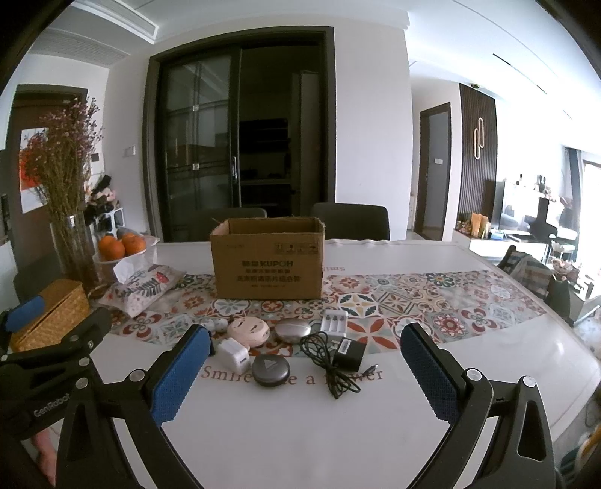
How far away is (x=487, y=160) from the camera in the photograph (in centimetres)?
206.8

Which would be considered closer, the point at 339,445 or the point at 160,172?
the point at 339,445

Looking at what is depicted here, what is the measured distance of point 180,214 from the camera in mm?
1763

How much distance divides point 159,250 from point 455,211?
302.1 centimetres

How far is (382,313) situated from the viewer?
0.445 metres

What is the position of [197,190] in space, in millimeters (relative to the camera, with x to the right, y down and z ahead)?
(-874, -559, 1690)

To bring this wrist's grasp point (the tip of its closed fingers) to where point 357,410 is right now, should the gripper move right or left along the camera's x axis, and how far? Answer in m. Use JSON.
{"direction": "right", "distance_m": 0.067}

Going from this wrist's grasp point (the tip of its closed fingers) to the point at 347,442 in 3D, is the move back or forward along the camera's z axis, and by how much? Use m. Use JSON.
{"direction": "forward", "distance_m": 0.076}

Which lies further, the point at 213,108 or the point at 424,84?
the point at 424,84

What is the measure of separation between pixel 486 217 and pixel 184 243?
287.5 cm

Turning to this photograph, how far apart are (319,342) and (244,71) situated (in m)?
1.992

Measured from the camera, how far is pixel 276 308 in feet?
1.538

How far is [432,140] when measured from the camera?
2.941 m

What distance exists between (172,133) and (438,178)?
3539 mm

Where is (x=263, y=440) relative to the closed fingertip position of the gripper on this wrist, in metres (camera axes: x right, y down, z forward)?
(-0.049, 0.177, 0.080)

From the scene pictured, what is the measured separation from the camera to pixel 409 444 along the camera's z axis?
18.9 cm

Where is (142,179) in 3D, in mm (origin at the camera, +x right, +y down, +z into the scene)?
(-1356, -668, 1508)

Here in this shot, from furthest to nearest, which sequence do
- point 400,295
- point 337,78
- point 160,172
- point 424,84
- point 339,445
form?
point 424,84, point 160,172, point 337,78, point 400,295, point 339,445

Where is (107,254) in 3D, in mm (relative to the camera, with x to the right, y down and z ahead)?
(-586, -13, 506)

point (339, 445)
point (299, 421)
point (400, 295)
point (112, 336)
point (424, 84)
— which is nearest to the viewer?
point (339, 445)

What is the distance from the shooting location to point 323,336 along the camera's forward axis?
37.5 cm

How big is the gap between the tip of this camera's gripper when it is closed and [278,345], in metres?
0.265

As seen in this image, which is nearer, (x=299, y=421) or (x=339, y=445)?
(x=339, y=445)

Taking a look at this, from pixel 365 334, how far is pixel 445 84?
136.62 inches

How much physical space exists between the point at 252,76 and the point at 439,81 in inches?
100.73

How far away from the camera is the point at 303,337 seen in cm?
36.6

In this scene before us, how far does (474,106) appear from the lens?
1795 millimetres
